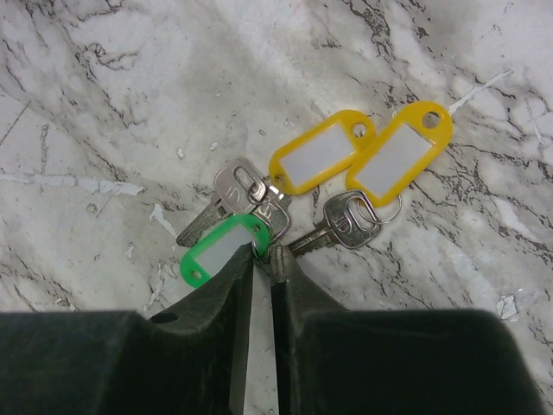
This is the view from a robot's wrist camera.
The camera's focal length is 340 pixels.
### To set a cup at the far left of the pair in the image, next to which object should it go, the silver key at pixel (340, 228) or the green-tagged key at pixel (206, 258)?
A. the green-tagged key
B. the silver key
A.

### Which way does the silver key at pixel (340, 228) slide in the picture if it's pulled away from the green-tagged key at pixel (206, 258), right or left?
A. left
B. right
B.

